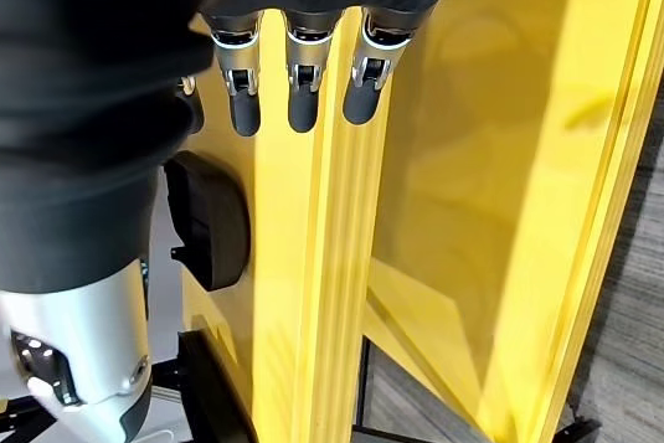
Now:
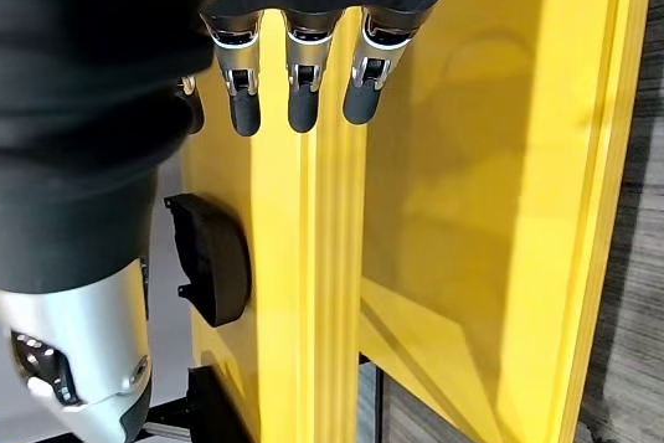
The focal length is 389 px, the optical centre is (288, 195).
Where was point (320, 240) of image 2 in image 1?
[332, 203]
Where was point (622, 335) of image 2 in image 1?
[615, 319]
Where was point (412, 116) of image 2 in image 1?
[423, 84]
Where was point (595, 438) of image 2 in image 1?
[576, 417]
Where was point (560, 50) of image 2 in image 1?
[590, 19]
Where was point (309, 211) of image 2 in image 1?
[322, 171]
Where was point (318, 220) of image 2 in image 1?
[331, 181]
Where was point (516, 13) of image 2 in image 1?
out of view
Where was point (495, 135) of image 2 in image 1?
[510, 109]
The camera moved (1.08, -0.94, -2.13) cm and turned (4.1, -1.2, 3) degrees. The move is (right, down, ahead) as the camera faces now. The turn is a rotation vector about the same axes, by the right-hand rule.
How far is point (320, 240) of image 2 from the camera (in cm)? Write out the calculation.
In image 1: (332, 203)
Lens distortion: small
Without the rotation = (332, 203) rotated by (-4.1, 1.2, -3) degrees = (342, 228)
Disparity in x = 342 - 320 = 22 px
Pixels from centre = 342 - 288 = 54 px
Depth = (focal length * move right - pixels from centre * move ahead) / disparity = (389 * 1.08 - 54 * (-2.13)) / 22 = (420.12 - (-115.02)) / 22 = 535.14 / 22 = 24.3 cm
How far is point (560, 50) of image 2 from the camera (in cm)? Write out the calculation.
In image 1: (590, 19)
Lens distortion: small
Without the rotation = (590, 19) rotated by (-4.1, 1.2, -3) degrees = (585, 34)
Disparity in x = 585 - 560 = 25 px
Pixels from centre = 585 - 288 = 297 px
Depth = (focal length * move right - pixels from centre * move ahead) / disparity = (389 * 1.08 - 297 * (-2.13)) / 25 = (420.12 - (-632.61)) / 25 = 1052.73 / 25 = 42.1 cm
